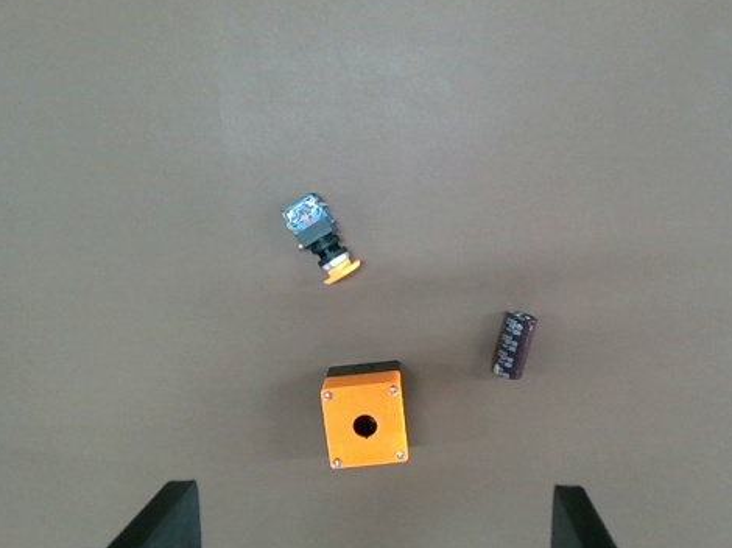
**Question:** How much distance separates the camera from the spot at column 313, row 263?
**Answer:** The camera is separated from the spot at column 313, row 263 by 582mm.

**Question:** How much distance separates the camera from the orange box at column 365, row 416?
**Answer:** The camera is separated from the orange box at column 365, row 416 by 553mm.

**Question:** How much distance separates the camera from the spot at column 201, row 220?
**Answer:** The camera is separated from the spot at column 201, row 220 by 579mm.

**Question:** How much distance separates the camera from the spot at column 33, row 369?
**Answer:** The camera is separated from the spot at column 33, row 369 by 615mm.

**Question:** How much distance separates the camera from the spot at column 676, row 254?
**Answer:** The camera is separated from the spot at column 676, row 254 by 562mm.

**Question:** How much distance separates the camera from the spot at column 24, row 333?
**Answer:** The camera is separated from the spot at column 24, row 333 by 608mm.

